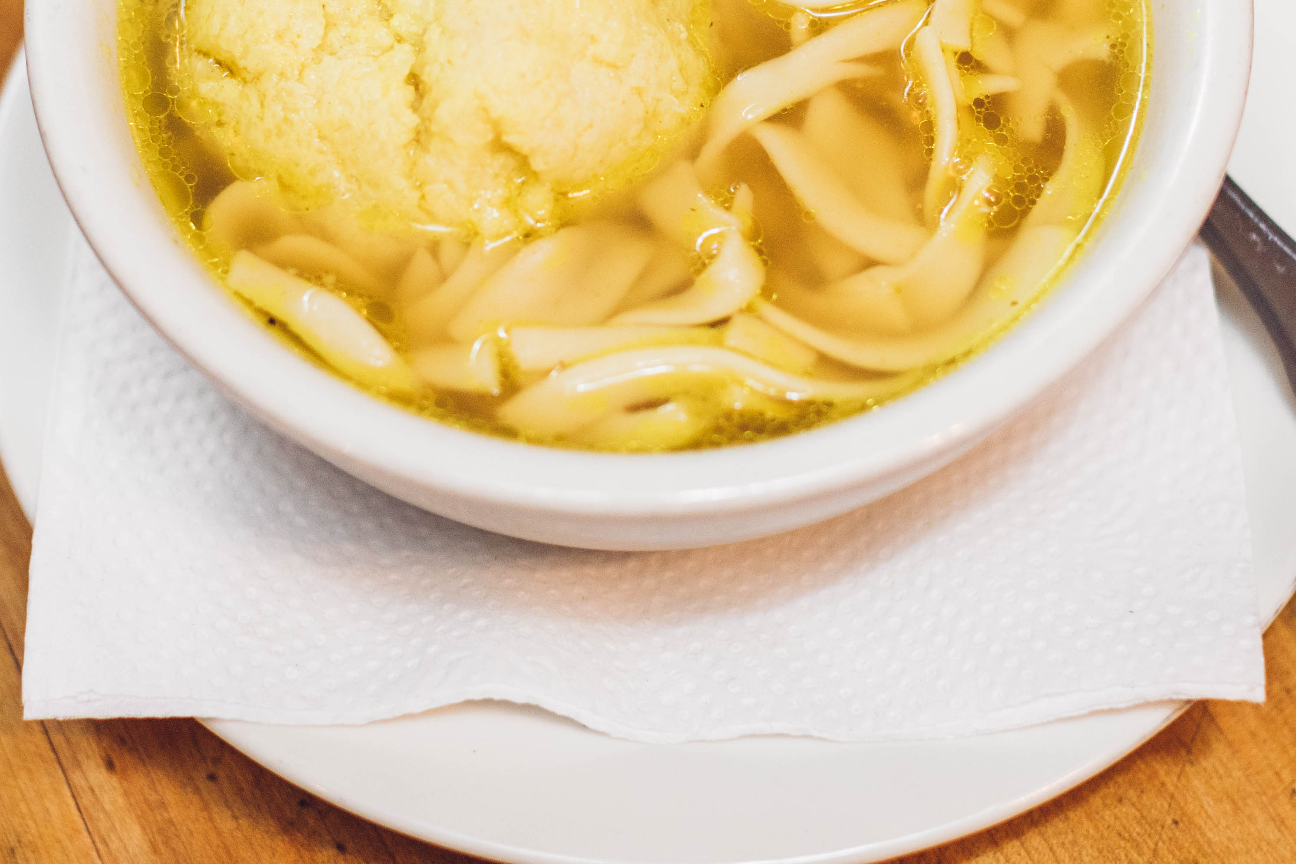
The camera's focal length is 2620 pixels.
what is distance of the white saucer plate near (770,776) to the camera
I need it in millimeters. 285 mm
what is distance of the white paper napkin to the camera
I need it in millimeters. 293 mm
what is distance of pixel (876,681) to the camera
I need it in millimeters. 288 mm
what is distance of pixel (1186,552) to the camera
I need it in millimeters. 292 mm
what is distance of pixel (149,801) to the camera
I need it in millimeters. 307 mm
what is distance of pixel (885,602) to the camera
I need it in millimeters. 294 mm
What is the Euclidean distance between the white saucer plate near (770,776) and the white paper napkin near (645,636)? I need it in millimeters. 21 mm
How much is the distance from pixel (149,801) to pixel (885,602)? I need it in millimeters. 90 mm
